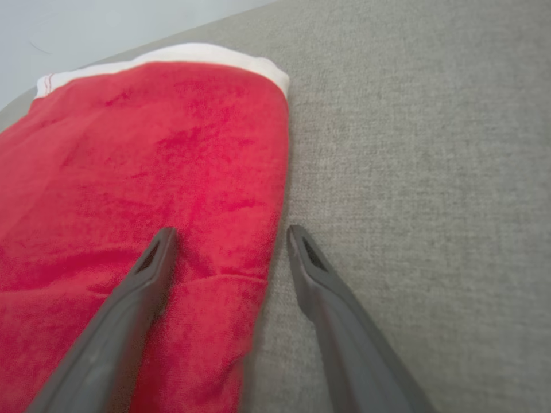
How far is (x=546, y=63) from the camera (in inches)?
4.49

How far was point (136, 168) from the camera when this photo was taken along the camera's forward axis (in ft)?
0.377

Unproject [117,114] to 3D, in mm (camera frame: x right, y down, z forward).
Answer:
(-72, -43, 124)

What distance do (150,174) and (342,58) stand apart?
11.5 cm

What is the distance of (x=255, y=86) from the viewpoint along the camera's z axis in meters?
0.122

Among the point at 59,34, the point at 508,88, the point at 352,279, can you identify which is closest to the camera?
the point at 352,279

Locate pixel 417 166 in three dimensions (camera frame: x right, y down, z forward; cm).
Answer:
(4.9, -1.4, 10.5)

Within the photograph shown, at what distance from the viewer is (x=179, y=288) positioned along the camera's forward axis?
0.294 ft

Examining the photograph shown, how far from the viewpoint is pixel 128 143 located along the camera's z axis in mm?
118

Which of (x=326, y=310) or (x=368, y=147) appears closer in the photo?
(x=326, y=310)

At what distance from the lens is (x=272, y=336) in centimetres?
8.7

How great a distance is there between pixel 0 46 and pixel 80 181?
2.360 ft

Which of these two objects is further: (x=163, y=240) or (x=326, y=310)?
(x=163, y=240)

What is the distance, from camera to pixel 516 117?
10.4 cm

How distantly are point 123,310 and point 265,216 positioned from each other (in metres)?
0.054

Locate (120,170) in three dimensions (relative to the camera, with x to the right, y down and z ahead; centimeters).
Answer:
(-6.6, -1.6, 11.4)

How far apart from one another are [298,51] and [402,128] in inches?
3.64

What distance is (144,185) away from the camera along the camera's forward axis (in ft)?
0.371

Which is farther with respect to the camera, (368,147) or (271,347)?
(368,147)

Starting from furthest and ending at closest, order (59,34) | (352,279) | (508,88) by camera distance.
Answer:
(59,34) > (508,88) > (352,279)

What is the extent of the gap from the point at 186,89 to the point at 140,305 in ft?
0.310

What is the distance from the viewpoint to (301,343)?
0.276ft

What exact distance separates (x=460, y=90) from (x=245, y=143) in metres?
0.086
